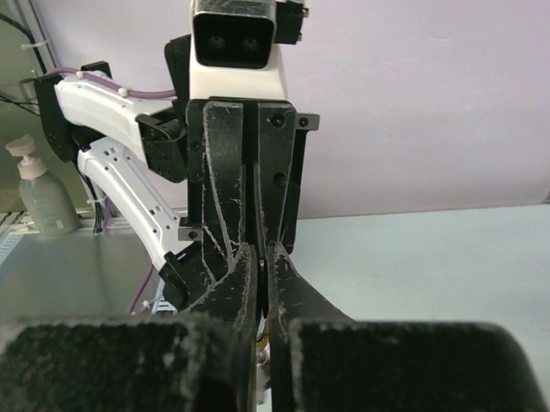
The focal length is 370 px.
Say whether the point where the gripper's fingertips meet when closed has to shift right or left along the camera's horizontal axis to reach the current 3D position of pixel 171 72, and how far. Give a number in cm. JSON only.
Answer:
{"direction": "left", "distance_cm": 7.7}

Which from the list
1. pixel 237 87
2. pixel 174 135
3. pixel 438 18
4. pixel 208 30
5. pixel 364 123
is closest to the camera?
pixel 208 30

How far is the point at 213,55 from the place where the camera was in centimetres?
19.7

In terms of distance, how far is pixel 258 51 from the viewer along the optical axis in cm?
19.5

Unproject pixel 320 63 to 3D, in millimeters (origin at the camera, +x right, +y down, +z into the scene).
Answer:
(83, -259, 674)

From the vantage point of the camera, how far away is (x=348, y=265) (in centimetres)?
67.2

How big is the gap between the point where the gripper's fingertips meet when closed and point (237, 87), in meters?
0.104

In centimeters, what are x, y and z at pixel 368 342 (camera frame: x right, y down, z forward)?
(0.8, 1.2, 3.4)

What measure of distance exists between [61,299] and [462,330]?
729 millimetres

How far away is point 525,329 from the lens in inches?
21.51

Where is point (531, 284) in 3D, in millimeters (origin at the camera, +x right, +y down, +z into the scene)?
(425, 130, 617)

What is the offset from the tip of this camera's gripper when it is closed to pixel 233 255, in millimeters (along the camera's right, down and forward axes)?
(-16, 6, 31)

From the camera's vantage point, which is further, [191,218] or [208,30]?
[191,218]

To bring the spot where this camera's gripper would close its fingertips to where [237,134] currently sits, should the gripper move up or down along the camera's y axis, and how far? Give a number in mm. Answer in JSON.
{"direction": "up", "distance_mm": 56}

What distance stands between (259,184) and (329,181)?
0.639 meters

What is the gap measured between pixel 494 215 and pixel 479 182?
0.095 metres

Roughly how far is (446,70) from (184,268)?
0.586 metres

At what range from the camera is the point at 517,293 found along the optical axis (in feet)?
1.977

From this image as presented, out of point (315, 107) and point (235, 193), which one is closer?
point (235, 193)

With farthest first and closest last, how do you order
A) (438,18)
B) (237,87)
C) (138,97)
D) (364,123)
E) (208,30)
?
(364,123) > (438,18) > (138,97) > (237,87) > (208,30)

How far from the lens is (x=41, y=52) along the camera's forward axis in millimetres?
612

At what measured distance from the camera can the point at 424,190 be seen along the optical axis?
0.843 meters

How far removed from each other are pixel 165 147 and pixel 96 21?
43.3 cm

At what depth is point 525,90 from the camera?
717mm

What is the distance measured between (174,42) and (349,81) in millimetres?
488

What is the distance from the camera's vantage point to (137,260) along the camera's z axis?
2.309 ft

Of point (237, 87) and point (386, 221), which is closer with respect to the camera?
point (237, 87)
